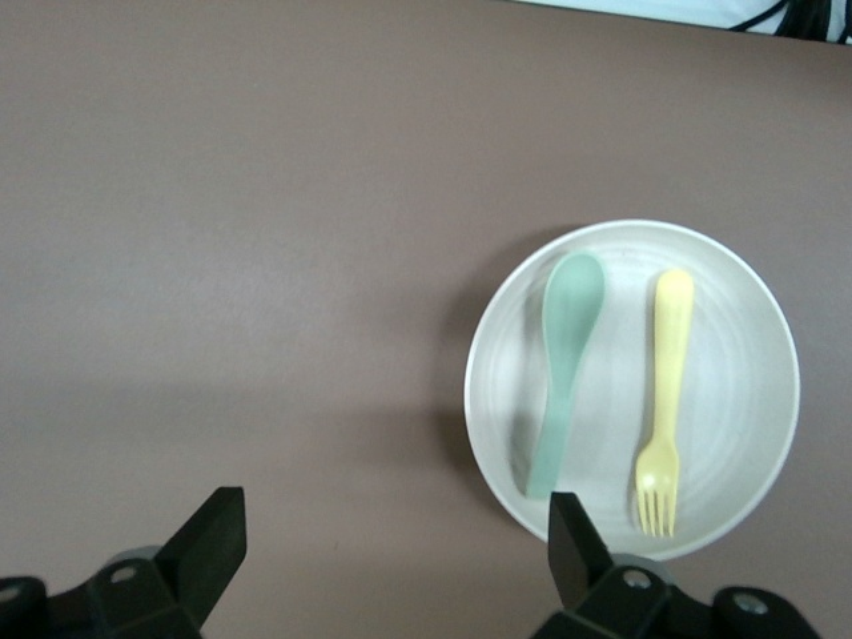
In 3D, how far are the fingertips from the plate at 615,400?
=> Roughly 0.205 m
